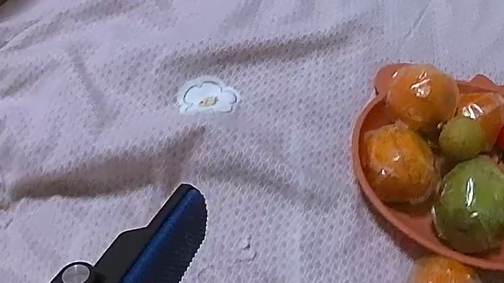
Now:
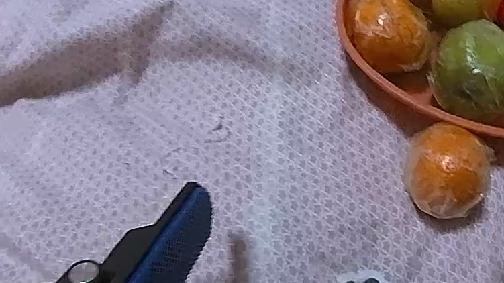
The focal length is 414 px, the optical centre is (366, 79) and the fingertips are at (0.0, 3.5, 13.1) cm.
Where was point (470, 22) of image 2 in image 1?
[471, 160]
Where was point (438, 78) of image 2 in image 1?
[440, 215]
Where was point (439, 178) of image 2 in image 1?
out of view
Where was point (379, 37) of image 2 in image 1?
[391, 176]
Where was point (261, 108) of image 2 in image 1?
[284, 231]
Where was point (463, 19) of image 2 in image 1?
[466, 156]
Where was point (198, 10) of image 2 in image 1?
[228, 137]
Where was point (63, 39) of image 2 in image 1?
[100, 154]
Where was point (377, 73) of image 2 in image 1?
[387, 208]
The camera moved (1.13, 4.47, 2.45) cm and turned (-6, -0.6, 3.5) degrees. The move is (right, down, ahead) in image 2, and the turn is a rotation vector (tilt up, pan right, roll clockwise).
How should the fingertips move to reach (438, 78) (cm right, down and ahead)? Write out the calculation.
Same point in image 1: (440, 215)
Lens distortion: too large to triangulate
Estimated depth: about 17.7 cm
Right of the camera = (x - centre x) * depth / focal length = (438 - 366) * 17.7 / 414 = 3.1 cm
Down from the camera = (y - centre y) * depth / focal length = (78 - 79) * 17.7 / 414 = 0.0 cm
From the fingertips = (right, down, depth) - fingertips = (3.1, 0.0, 17.7) - (0.0, 3.5, 13.1) = (3.1, -3.5, 4.6) cm
Between the fingers? no
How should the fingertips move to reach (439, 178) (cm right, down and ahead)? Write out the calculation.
Same point in image 1: out of view, so can't triangulate
Estimated depth: about 14.5 cm
Right of the camera: about 2.7 cm
Down from the camera: about 3.6 cm
From the fingertips = (right, down, depth) - fingertips = (2.7, 3.6, 14.5) - (0.0, 3.5, 13.1) = (2.7, 0.1, 1.4) cm
Between the fingers? maybe
